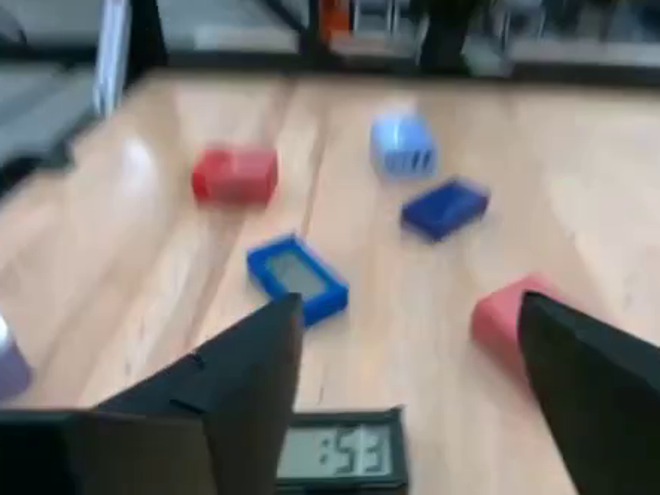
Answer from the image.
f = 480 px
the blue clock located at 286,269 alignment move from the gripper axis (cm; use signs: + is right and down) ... [-5.6, 6.9]
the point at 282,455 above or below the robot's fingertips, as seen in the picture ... below
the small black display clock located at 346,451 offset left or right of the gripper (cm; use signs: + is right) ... -1.7
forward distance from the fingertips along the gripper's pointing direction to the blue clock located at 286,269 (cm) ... 16.7
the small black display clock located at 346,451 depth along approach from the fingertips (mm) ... 59
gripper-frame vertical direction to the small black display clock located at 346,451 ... down
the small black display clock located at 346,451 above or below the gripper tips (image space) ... below
